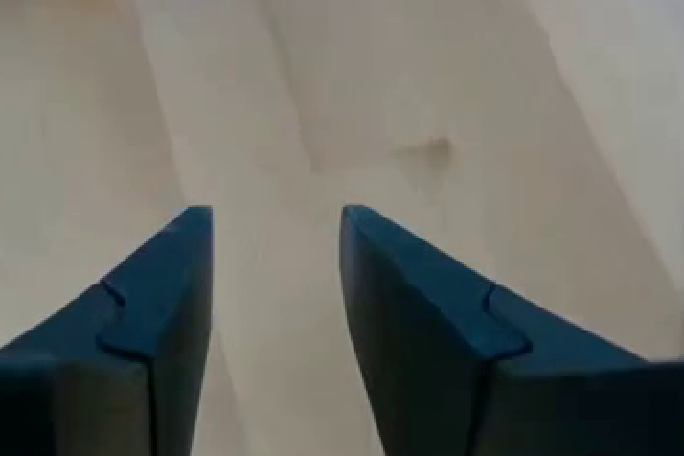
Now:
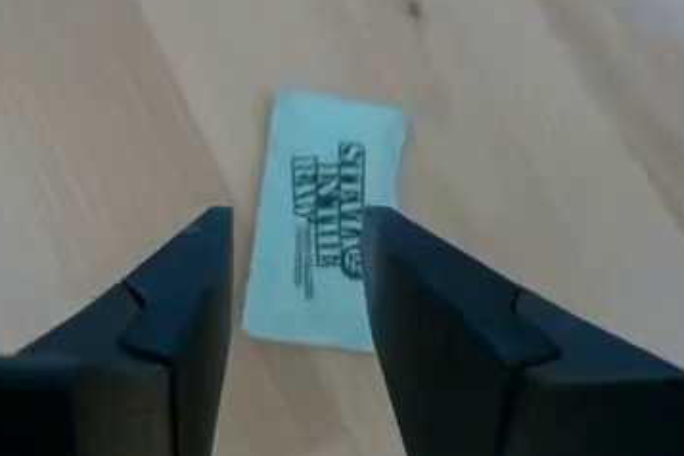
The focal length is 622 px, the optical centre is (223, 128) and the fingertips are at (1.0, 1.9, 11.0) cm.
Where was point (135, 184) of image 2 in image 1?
[584, 267]
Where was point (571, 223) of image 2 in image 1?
out of view
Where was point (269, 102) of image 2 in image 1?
out of view
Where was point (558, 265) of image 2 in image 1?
out of view
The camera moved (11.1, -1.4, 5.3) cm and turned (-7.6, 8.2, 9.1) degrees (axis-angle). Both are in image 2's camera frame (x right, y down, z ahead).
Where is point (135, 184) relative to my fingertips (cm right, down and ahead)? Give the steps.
In image 1: (584, 267)
Lens distortion: small
Corrected for the turn = (584, 267) rotated by (7.6, -8.2, -9.1) degrees = (479, 129)
Shift in x = 479 - 135 = 344 px
Pixels from centre = 479 - 223 = 256 px
Depth = (focal length * move right - pixels from centre * move ahead) / shift = (622 * 11.1 - 256 * 5.3) / 344 = (6904.2 - 1356.8) / 344 = 5547.4 / 344 = 16.1 cm
Right of the camera = (x - centre x) * depth / focal length = (135 - 223) * 16.1 / 622 = -2.3 cm
Down from the camera = (y - centre y) * depth / focal length = (184 - 128) * 16.1 / 622 = 1.4 cm
From the fingertips = (right, down, depth) - fingertips = (-2.3, 1.4, 16.1) - (1.0, 1.9, 11.0) = (-3.3, -0.5, 5.1) cm
Would the fingertips close on that exact spot? no
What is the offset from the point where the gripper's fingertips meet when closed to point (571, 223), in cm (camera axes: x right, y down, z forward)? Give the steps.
In image 1: out of view, so can't triangulate
Depth by eye ~ 14.8 cm
Right of the camera = (x - centre x) * depth / focal length = (571 - 223) * 14.8 / 622 = 8.3 cm
Down from the camera = (y - centre y) * depth / focal length = (223 - 128) * 14.8 / 622 = 2.3 cm
From the fingertips = (right, down, depth) - fingertips = (8.3, 2.3, 14.8) - (1.0, 1.9, 11.0) = (7.3, 0.4, 3.8) cm
Would the fingertips close on that exact spot? no
